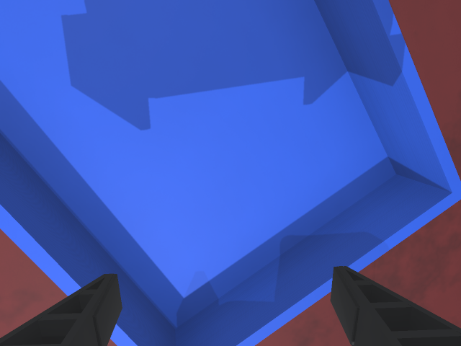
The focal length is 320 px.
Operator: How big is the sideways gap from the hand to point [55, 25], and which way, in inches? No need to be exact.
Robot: From here, 4 in to the left.
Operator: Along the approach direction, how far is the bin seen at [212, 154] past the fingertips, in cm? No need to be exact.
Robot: 10 cm forward.
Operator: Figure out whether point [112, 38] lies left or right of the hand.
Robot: The answer is left.
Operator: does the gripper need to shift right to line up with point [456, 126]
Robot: Yes.
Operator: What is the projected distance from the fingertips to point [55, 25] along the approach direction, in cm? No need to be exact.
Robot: 9 cm from the fingertips.
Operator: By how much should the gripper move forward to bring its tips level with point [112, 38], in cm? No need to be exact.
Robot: Around 9 cm to go.
